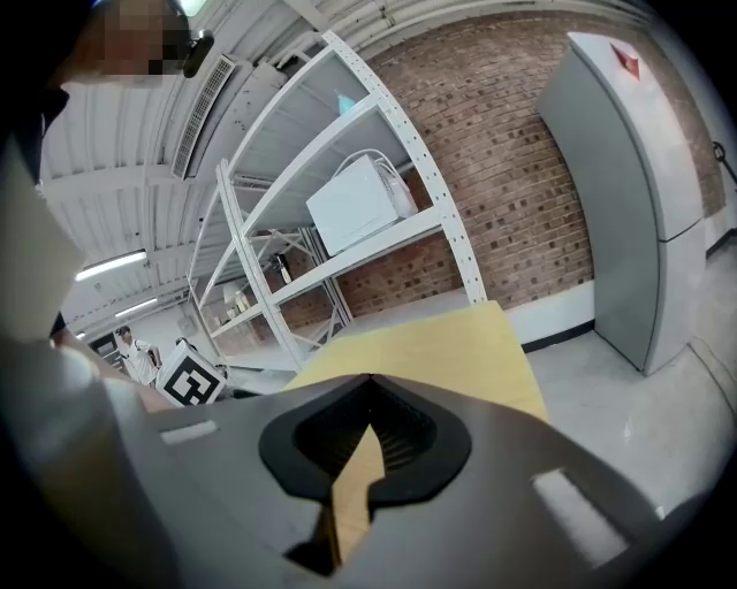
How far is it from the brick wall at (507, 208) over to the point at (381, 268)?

89.3 cm

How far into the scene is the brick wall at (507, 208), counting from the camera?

80.9 cm

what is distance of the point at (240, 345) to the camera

283.5 cm

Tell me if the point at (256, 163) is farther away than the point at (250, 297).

nope

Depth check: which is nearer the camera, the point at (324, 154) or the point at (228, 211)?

the point at (324, 154)

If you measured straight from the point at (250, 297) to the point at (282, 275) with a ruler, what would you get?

168.8 cm

